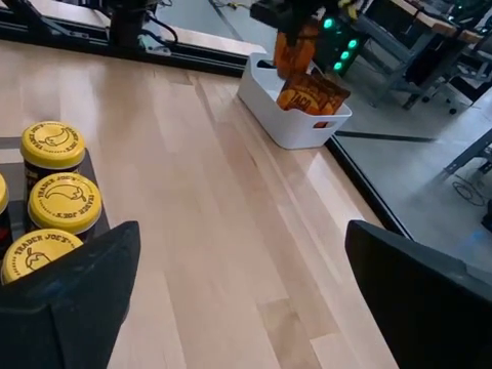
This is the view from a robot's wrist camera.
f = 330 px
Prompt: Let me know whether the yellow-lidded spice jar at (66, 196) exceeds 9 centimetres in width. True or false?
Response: False

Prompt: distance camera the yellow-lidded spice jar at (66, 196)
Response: That's 24.2 centimetres.

